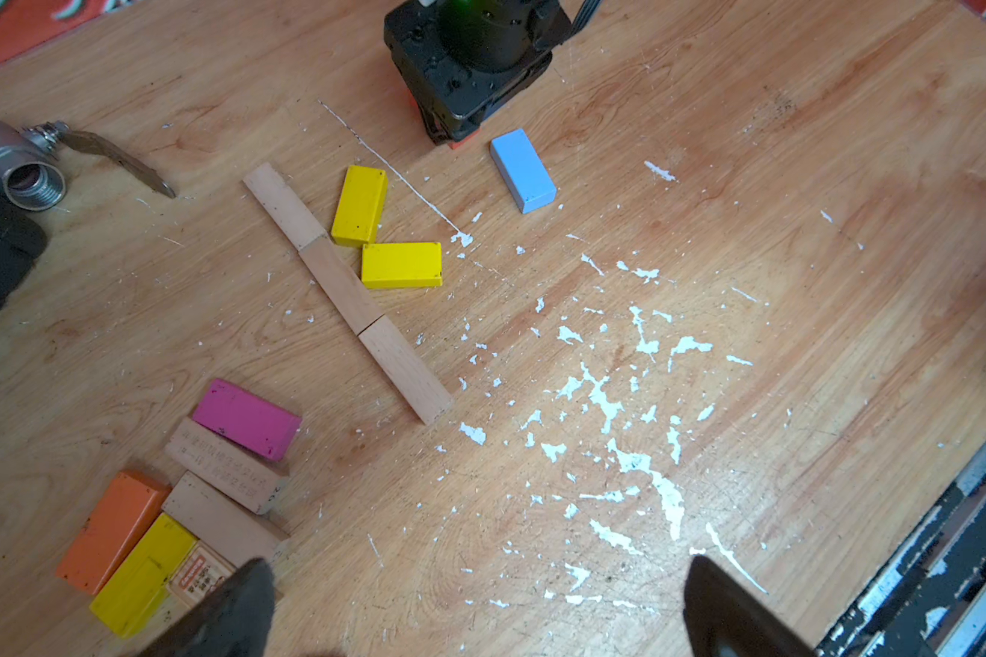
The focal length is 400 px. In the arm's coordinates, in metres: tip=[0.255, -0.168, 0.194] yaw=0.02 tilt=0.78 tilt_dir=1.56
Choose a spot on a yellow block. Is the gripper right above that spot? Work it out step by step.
Yellow block: at (132, 595)
Spot straight below the gripper: (470, 519)
Offset right in the picture ≈ -0.198 m
Offset up in the picture ≈ -0.037 m
Picture right, in the arm's axes = (cos(yaw), sin(yaw)) = (cos(0.02), sin(0.02)) = (1.000, 0.020)
Picture up, in the arm's axes = (-sin(yaw), cos(yaw)) = (-0.020, 1.000)
Move = offset right · picture right + offset up · picture up = -0.198 · (1.000, 0.020) + (-0.037) · (-0.020, 1.000) = (-0.197, -0.041) m
Target = tip + move = (0.255, -0.168) + (-0.197, -0.041) = (0.058, -0.209) m
Length of the move = √((-0.197)² + (-0.041)²) = 0.201 m
Lined up (within 0.02 m)? 0.201 ≥ 0.02, so no
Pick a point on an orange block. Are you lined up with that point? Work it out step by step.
Orange block: at (124, 515)
Spot straight below the gripper: (470, 519)
Offset right in the picture ≈ -0.212 m
Offset up in the picture ≈ 0.004 m
Picture right, in the arm's axes = (cos(yaw), sin(yaw)) = (cos(0.02), sin(0.02)) = (1.000, 0.020)
Picture up, in the arm's axes = (-sin(yaw), cos(yaw)) = (-0.020, 1.000)
Move = offset right · picture right + offset up · picture up = -0.212 · (1.000, 0.020) + 0.004 · (-0.020, 1.000) = (-0.212, 0.000) m
Target = tip + move = (0.255, -0.168) + (-0.212, 0.000) = (0.043, -0.168) m
Length of the move = √((-0.212)² + 0.000²) = 0.212 m
Lined up (within 0.02 m)? 0.212 ≥ 0.02, so no
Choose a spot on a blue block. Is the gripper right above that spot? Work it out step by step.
Blue block: at (513, 151)
Spot straight below the gripper: (470, 519)
Offset right in the picture ≈ 0.032 m
Offset up in the picture ≈ 0.257 m
Picture right, in the arm's axes = (cos(yaw), sin(yaw)) = (cos(0.02), sin(0.02)) = (1.000, 0.020)
Picture up, in the arm's axes = (-sin(yaw), cos(yaw)) = (-0.020, 1.000)
Move = offset right · picture right + offset up · picture up = 0.032 · (1.000, 0.020) + 0.257 · (-0.020, 1.000) = (0.027, 0.258) m
Target = tip + move = (0.255, -0.168) + (0.027, 0.258) = (0.282, 0.090) m
Length of the move = √(0.027² + 0.258²) = 0.259 m
Lined up (within 0.02 m)? 0.259 ≥ 0.02, so no
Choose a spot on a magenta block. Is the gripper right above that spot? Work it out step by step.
Magenta block: at (232, 412)
Spot straight below the gripper: (470, 519)
Offset right in the picture ≈ -0.156 m
Offset up in the picture ≈ 0.063 m
Picture right, in the arm's axes = (cos(yaw), sin(yaw)) = (cos(0.02), sin(0.02)) = (1.000, 0.020)
Picture up, in the arm's axes = (-sin(yaw), cos(yaw)) = (-0.020, 1.000)
Move = offset right · picture right + offset up · picture up = -0.156 · (1.000, 0.020) + 0.063 · (-0.020, 1.000) = (-0.157, 0.060) m
Target = tip + move = (0.255, -0.168) + (-0.157, 0.060) = (0.098, -0.108) m
Length of the move = √((-0.157)² + 0.060²) = 0.168 m
Lined up (within 0.02 m)? 0.168 ≥ 0.02, so no
